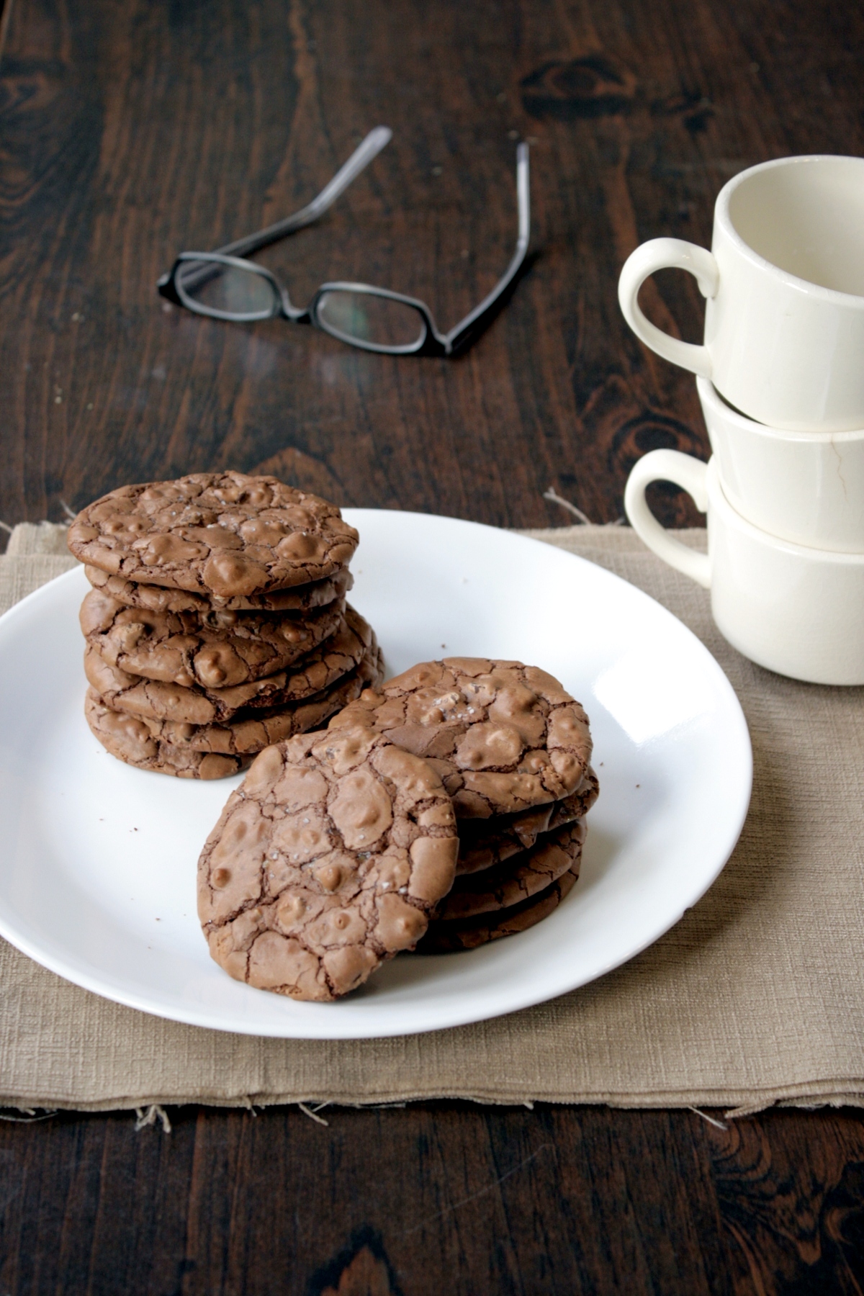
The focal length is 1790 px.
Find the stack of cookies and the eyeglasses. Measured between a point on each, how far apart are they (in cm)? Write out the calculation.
Stack of cookies: pixel (400, 829), depth: about 46.7 cm
Eyeglasses: pixel (335, 299), depth: about 75.2 cm
Offset across the image: about 19.6 cm
Depth offset = 75.2 - 46.7 = 28.5 cm
Distance = sqrt(offset across the image^2 + depth offset^2) = sqrt(19.6^2 + 28.5^2) = 34.6 cm
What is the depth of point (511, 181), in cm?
82.6
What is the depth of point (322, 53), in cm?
89.3
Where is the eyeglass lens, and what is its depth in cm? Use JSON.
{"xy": [371, 319], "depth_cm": 74.8}
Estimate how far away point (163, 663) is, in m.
0.520
